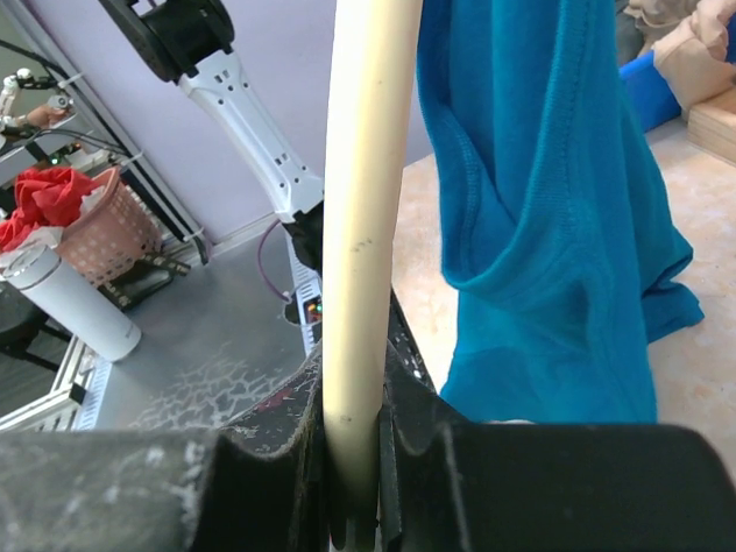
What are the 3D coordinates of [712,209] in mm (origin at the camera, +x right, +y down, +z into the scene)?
(394, -77, 515)

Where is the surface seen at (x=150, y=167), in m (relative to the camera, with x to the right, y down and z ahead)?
(-0.382, -0.191, 0.799)

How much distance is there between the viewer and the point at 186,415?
60.1cm

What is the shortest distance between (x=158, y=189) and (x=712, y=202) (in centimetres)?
83.5

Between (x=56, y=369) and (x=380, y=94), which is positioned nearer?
(x=380, y=94)

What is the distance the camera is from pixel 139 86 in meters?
0.73

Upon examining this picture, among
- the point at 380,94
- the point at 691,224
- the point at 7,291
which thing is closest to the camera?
the point at 380,94

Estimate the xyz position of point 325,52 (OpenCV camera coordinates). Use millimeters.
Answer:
(-72, -376, 768)

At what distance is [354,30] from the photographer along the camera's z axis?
63 mm

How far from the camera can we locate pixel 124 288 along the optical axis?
2.845ft

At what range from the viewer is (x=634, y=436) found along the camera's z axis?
1.35 inches

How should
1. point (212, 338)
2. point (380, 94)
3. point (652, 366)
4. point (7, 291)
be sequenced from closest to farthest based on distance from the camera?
point (380, 94) → point (652, 366) → point (212, 338) → point (7, 291)

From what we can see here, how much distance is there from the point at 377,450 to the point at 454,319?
0.47 m

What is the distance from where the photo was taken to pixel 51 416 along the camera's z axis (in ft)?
2.32

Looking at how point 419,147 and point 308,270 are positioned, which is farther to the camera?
point 419,147

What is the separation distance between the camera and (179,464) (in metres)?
0.04

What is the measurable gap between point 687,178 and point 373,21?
2.116ft

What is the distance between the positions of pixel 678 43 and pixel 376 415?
63.9 cm

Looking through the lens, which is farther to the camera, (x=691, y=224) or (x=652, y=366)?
(x=691, y=224)

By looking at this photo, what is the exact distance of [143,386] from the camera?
26.80 inches

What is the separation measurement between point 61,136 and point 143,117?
0.13 m

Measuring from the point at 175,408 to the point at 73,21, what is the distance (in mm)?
578

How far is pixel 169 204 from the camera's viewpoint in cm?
84.3
